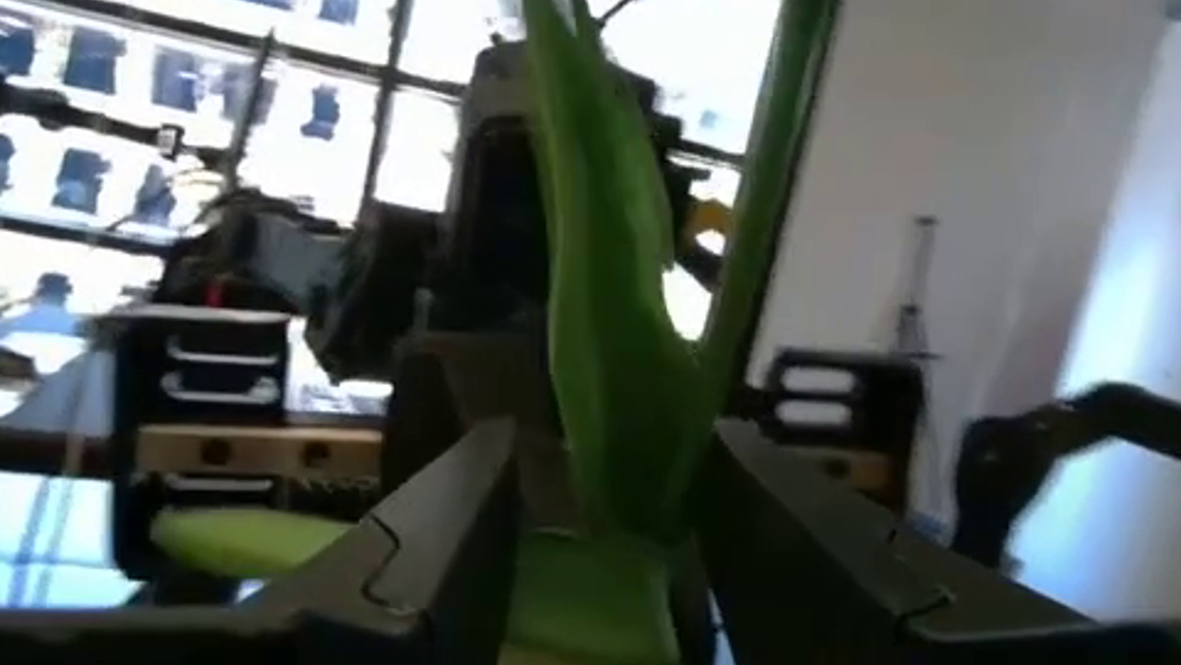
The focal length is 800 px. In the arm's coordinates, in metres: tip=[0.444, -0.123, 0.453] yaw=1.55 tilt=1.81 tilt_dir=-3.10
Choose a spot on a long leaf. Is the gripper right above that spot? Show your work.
Long leaf: at (616, 427)
Where the gripper would land: (571, 637)
Error right in the picture ≈ -0.001 m
Error up in the picture ≈ 0.003 m
Picture right, in the arm's axes = (cos(yaw), sin(yaw)) = (cos(1.55), sin(1.55)) = (0.021, 1.000)
Picture up, in the arm's axes = (-sin(yaw), cos(yaw)) = (-1.000, 0.021)
Move = error right * picture right + error up * picture up = -0.001 * (0.021, 1.000) + 0.003 * (-1.000, 0.021) = (-0.003, -0.001) m
Target = tip + move = (0.444, -0.123) + (-0.003, -0.001) = (0.441, -0.124) m
Length of the move = sqrt((-0.003)^2 + (-0.001)^2) = 0.003 m
Lined up (within 0.02 m)? 0.003 < 0.02, so yes
